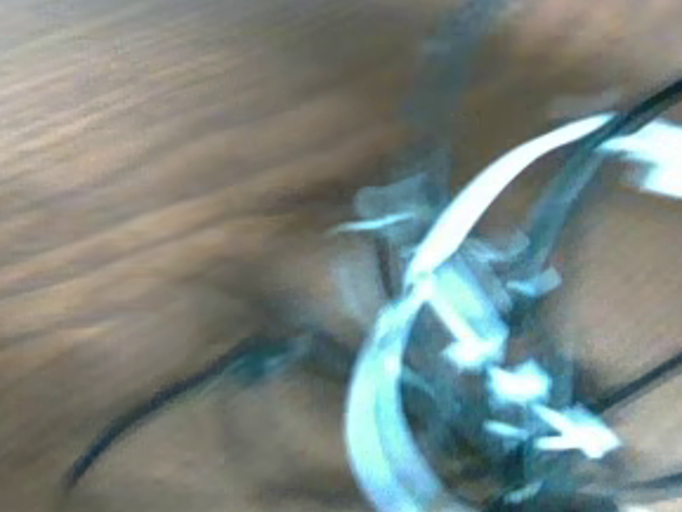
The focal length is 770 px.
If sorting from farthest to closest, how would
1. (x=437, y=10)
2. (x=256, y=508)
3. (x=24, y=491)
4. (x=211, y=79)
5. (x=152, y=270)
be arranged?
1. (x=437, y=10)
2. (x=211, y=79)
3. (x=152, y=270)
4. (x=256, y=508)
5. (x=24, y=491)

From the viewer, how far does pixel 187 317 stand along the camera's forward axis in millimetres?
271

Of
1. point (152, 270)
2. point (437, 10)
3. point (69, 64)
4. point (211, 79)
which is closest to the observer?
point (152, 270)

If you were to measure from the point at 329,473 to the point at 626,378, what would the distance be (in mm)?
135

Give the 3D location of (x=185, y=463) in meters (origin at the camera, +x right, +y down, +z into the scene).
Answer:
(-0.051, 0.068, 0.243)

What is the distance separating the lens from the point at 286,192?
0.314m

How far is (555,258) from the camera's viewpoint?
13.48 inches

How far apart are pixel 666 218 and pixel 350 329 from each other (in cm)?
17.4

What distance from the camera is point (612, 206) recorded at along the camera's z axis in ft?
1.213

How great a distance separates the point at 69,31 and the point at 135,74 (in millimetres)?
35

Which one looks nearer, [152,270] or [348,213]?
[152,270]

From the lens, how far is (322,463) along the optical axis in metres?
0.260

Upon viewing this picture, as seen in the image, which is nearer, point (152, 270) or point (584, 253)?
point (152, 270)

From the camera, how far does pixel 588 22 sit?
437 millimetres

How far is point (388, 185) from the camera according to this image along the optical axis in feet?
1.095

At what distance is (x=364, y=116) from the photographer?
0.350 meters

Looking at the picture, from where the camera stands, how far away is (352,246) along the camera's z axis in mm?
311

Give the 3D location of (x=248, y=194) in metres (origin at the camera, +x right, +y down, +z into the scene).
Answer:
(-0.038, -0.024, 0.307)

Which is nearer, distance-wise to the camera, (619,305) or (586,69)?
(619,305)

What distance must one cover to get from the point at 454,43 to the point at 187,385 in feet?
0.747

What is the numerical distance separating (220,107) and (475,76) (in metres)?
0.131

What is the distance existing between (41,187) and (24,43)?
73mm

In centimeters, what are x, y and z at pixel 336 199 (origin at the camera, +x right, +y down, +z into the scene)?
(-0.3, -2.3, 32.1)
